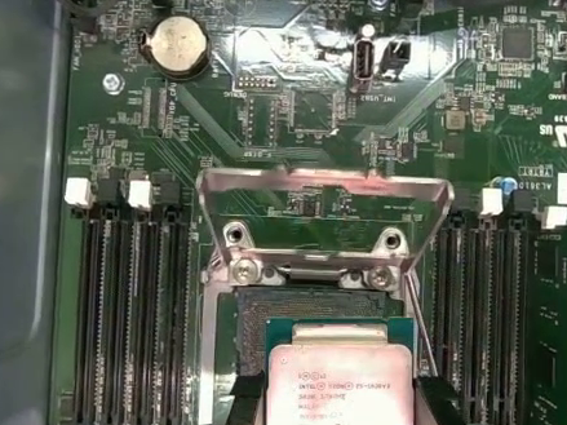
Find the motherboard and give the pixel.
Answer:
(286, 116)

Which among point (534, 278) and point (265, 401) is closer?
point (265, 401)

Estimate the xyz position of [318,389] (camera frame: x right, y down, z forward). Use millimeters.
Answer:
(10, 51, 147)

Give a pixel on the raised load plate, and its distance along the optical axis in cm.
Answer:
(326, 200), 18.4 cm

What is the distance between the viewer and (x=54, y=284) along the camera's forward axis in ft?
0.61

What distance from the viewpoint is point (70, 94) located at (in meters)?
0.19

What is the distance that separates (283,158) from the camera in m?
0.18

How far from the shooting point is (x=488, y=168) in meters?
0.18

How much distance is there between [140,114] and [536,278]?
151mm

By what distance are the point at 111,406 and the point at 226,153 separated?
0.321ft

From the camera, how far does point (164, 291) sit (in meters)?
0.18

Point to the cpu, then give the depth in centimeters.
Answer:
[339,407], 14.7 centimeters

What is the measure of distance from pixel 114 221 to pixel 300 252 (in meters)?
0.07

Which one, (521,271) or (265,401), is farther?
(521,271)

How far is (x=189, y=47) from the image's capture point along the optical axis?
0.593 ft

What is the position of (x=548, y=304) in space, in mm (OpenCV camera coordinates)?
(87, 30, 163)

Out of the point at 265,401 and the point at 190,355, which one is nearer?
the point at 265,401

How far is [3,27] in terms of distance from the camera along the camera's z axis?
153 millimetres

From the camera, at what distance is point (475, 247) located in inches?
7.01

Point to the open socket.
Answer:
(309, 310)

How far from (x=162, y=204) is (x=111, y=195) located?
0.053ft
